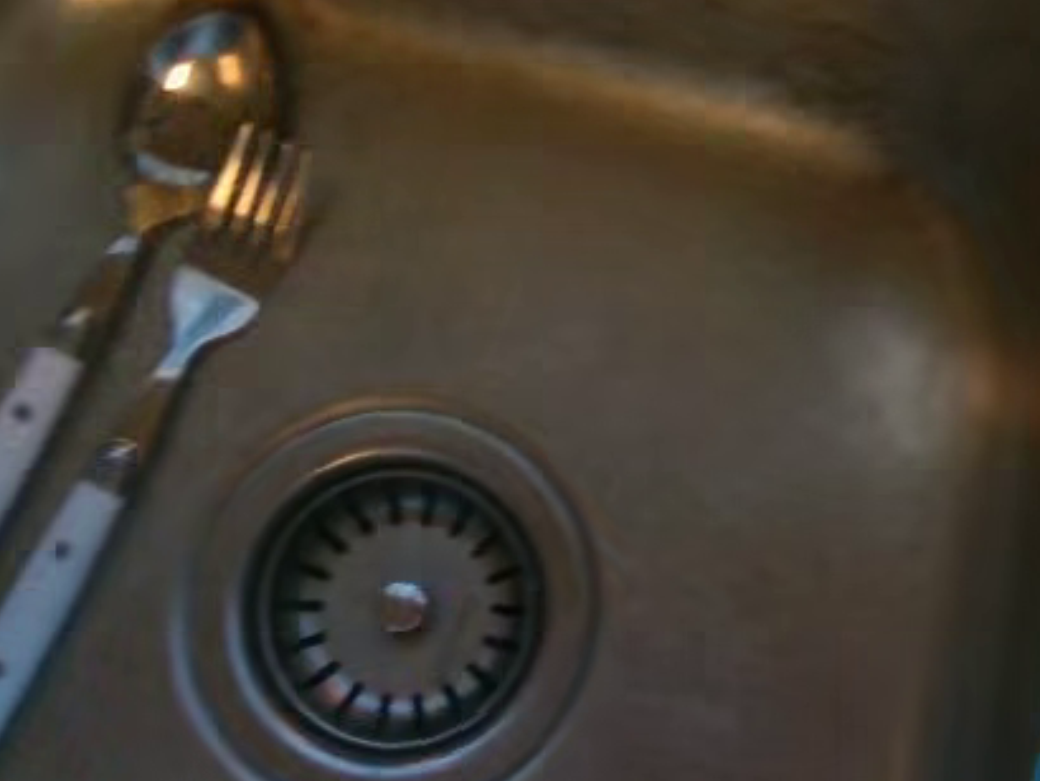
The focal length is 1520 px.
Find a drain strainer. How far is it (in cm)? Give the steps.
Position in the image: (396, 602)
Opposite edges: (316, 731), (478, 489)
Size in the image = sqrt((478 - 316)^2 + (731 - 489)^2) = 291 px
Physical size ≈ 7.9 cm
Depth = focal length * physical size / size in the image = 1520 * 7.9 / 291 = 41.3 cm
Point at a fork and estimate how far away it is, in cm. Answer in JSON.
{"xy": [244, 239], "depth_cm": 45.6}
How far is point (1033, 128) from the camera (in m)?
0.417
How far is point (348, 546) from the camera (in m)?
0.439
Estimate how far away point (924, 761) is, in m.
0.434
